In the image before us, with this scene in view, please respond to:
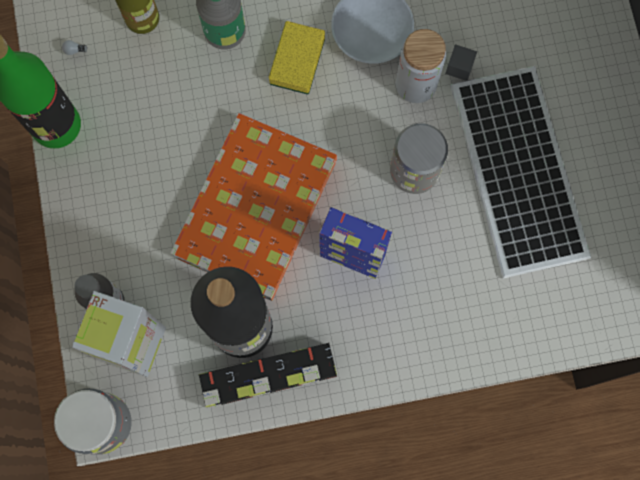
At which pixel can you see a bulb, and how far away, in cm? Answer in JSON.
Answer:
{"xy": [73, 47], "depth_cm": 152.5}

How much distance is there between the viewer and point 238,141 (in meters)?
1.478

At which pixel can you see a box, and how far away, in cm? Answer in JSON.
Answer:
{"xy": [267, 375], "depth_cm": 139.7}

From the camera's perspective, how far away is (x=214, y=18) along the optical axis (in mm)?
1443

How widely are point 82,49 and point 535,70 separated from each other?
26.80 inches

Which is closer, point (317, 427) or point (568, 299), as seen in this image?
point (568, 299)

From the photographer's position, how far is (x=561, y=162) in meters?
1.488

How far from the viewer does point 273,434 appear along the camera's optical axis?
2.281 metres

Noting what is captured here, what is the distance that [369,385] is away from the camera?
4.703 feet

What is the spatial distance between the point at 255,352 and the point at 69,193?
14.43 inches

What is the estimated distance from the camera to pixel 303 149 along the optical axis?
1.475 meters

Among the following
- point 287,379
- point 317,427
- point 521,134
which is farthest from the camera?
point 317,427

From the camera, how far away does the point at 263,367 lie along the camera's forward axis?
1400mm

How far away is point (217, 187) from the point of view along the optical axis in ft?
4.802

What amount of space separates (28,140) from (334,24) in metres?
1.159

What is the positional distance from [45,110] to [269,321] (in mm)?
416

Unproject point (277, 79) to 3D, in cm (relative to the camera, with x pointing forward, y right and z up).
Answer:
(150.3, -6.3, 23.8)

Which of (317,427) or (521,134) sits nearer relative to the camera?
(521,134)

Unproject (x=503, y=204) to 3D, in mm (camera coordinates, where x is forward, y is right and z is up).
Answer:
(1475, 266, 52)
